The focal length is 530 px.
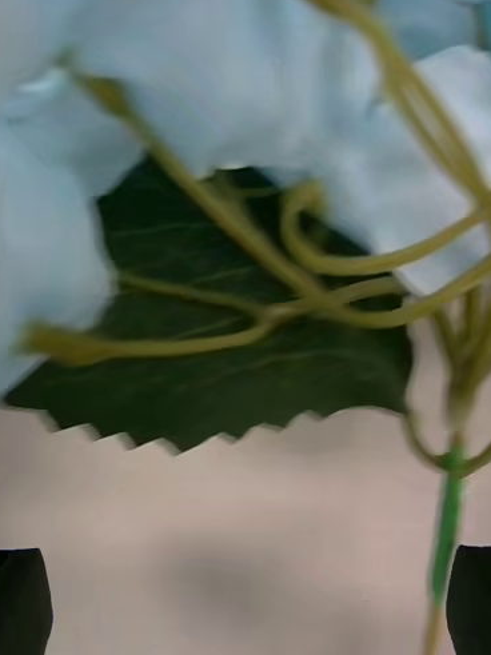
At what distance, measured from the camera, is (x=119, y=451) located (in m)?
0.150

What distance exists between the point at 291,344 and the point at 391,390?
20 millimetres

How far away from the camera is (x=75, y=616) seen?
160 millimetres

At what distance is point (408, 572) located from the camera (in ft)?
0.488

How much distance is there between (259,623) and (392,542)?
0.151 feet

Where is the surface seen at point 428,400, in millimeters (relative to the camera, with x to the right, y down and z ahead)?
(48, 19, 140)

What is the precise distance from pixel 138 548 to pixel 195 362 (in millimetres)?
108

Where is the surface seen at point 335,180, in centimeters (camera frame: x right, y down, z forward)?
(1.1, -1.9, 6.6)

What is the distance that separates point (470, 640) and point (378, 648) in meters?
0.067

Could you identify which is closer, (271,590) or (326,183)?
(326,183)

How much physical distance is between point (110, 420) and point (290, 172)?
0.040 metres

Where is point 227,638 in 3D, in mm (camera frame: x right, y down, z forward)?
(-5, 91, 157)

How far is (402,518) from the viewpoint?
5.75 inches

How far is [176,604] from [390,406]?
112 millimetres

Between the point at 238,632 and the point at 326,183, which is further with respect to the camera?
the point at 238,632

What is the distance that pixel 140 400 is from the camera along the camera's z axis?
0.068 metres

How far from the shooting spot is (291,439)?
0.475ft

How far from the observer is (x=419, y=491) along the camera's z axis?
0.144 metres

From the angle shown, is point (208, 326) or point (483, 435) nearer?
point (208, 326)

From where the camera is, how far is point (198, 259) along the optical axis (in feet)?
0.237

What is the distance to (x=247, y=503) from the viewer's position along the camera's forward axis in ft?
0.489
